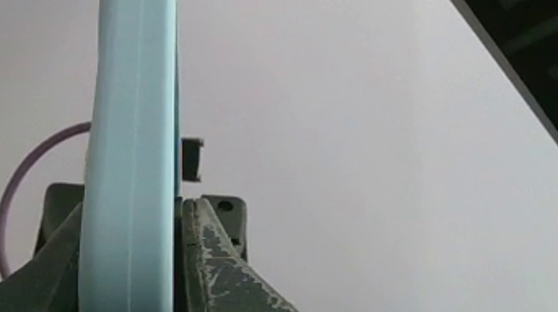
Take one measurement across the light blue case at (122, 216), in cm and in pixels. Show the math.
Real span ~ 1.2 cm
Edge pixels: (83, 216), (172, 218)
Apparent span = sqrt((172 - 83)**2 + (218 - 216)**2) = 89 px
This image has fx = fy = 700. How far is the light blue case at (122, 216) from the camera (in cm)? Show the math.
Depth = focal length * real span / apparent span = 700 * 1.2 / 89 = 9.4 cm
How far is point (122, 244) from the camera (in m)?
0.09
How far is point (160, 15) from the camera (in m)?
0.11
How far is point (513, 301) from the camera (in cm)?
88.5
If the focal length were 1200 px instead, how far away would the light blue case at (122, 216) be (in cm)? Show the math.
Depth = focal length * real span / apparent span = 1200 * 1.2 / 89 = 16.2 cm
